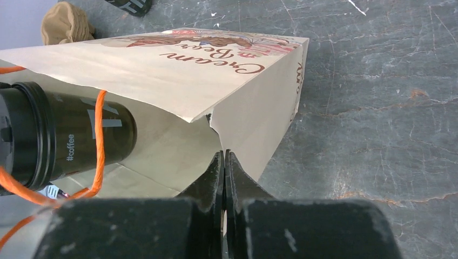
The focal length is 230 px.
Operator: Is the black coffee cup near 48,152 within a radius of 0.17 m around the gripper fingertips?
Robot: Yes.
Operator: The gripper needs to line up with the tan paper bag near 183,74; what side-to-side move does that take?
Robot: 0.028 m left.
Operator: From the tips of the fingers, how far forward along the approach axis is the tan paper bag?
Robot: About 0.048 m.
